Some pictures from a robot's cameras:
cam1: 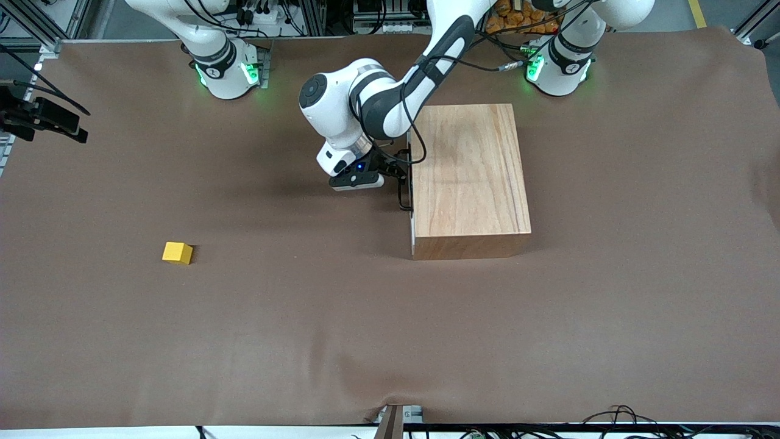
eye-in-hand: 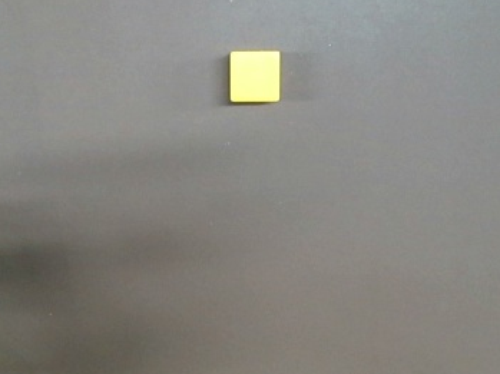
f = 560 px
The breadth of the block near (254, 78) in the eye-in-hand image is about 5.3 cm.
